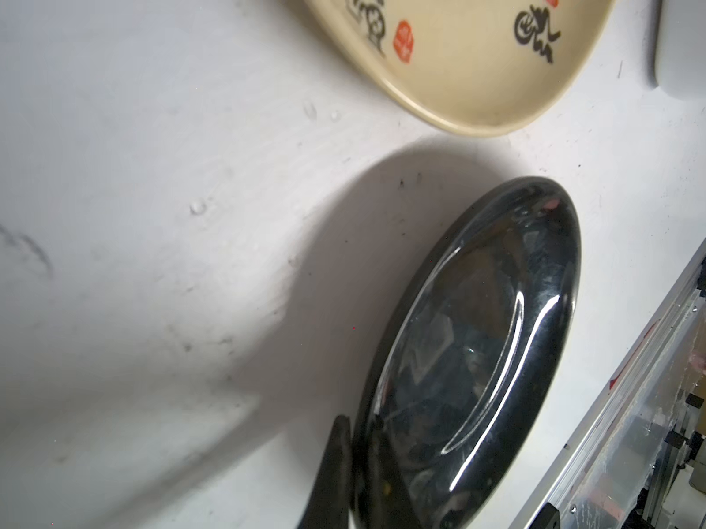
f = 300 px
Comparing the spot at pixel <501, 462> and the spot at pixel <219, 213>, the more distant object is the spot at pixel <501, 462>.
Along the depth axis, the spot at pixel <475, 469> lies beyond the spot at pixel <392, 140> by 62 mm.
The spot at pixel <298, 231> appears at a camera distance of 80 mm.
Judging by eye, the spot at pixel <393, 24> is 75 mm from the camera.
In camera coordinates, the spot at pixel <224, 481> has a depth of 93 mm.
The direct distance between the spot at pixel <298, 231> and the spot at pixel <392, 140> works out to 38 mm.
Taking depth into account, the spot at pixel <501, 462> and the spot at pixel <224, 481> are 137 mm apart.
